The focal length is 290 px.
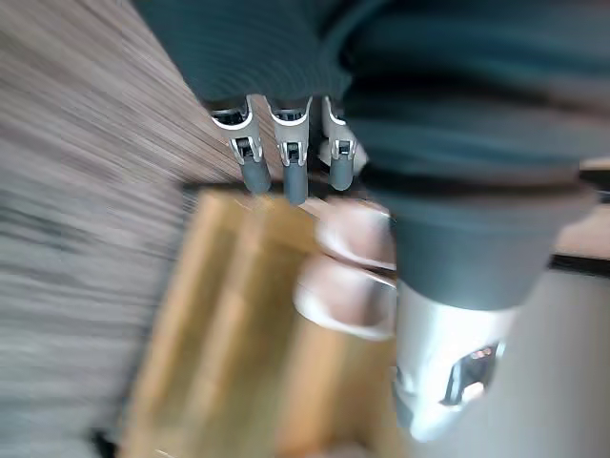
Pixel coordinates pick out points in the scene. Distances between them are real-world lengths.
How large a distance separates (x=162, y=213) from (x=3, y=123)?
283mm

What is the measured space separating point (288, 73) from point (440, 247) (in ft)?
0.194

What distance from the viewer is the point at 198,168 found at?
0.707 m

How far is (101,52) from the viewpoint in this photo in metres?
0.532

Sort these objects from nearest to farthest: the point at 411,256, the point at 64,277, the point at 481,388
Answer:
the point at 411,256 → the point at 481,388 → the point at 64,277

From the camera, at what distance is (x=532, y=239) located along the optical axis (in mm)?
72

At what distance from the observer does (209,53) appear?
0.062 meters

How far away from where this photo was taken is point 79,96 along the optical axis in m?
0.518

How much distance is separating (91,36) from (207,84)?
0.664 metres

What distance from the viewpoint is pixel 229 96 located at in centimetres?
7.7

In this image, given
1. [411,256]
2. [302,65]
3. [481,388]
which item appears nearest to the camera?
[302,65]

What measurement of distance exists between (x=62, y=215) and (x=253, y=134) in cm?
59.7

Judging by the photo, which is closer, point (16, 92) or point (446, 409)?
point (446, 409)

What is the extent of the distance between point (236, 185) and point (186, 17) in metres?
0.489

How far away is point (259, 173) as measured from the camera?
13.3cm

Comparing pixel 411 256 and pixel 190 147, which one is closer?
pixel 411 256

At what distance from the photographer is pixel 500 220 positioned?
2.63 inches

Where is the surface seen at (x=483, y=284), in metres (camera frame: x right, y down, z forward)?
(0.049, 0.014, 0.084)

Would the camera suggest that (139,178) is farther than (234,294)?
Yes

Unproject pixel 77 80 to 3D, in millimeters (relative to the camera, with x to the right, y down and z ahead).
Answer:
(-419, -278, 512)

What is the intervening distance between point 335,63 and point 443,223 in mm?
46

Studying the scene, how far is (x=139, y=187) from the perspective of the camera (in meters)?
0.615

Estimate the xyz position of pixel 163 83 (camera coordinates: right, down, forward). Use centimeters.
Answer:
(-32.0, -32.8, 62.0)
